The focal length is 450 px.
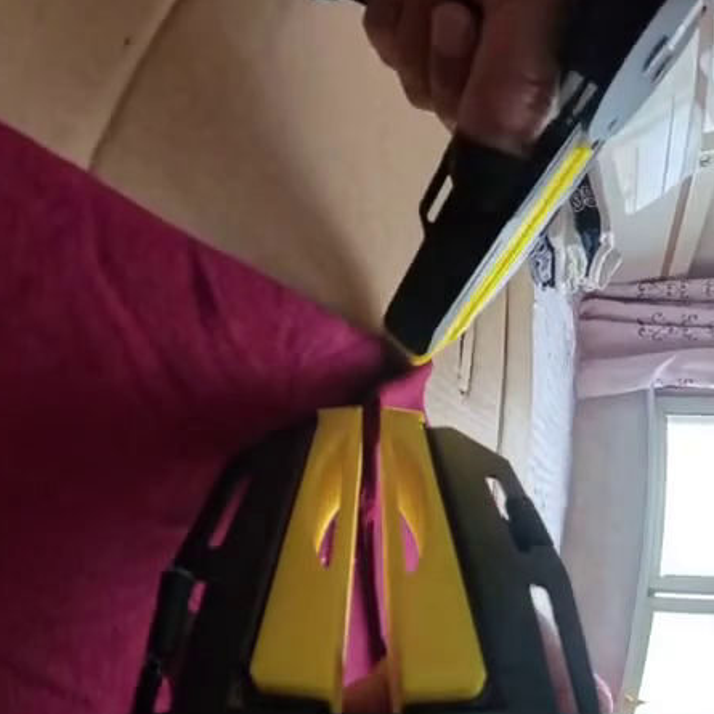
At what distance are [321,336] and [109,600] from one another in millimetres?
172

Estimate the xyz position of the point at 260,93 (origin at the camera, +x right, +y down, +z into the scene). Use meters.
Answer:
(-0.055, -0.152, 0.235)

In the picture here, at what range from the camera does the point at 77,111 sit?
141 mm

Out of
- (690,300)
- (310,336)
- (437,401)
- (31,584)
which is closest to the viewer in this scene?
(31,584)

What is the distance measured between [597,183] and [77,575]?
4.399 feet

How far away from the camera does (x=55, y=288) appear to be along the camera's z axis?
0.129 meters

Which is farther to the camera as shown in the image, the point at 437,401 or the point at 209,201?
the point at 437,401

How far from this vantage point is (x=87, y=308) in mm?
140

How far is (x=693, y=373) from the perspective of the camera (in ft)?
8.152

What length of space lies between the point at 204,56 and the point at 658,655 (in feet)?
12.755

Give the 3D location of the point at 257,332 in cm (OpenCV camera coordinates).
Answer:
(-4.7, -1.2, 21.1)

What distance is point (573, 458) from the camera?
282.1 cm

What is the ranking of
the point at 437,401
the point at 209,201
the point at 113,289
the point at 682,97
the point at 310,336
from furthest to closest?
the point at 682,97, the point at 437,401, the point at 310,336, the point at 209,201, the point at 113,289

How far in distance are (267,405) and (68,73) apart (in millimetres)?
174

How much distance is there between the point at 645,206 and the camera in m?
2.071

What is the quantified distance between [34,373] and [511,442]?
32.54 inches

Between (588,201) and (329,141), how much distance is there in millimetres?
1047

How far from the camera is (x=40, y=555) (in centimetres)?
11.8

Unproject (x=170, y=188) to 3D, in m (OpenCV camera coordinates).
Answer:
(-0.081, -0.076, 0.184)

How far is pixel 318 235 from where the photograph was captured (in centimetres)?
28.5

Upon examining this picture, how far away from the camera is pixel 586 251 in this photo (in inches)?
46.16

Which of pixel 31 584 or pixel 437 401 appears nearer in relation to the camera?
pixel 31 584

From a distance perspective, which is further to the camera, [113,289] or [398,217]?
[398,217]
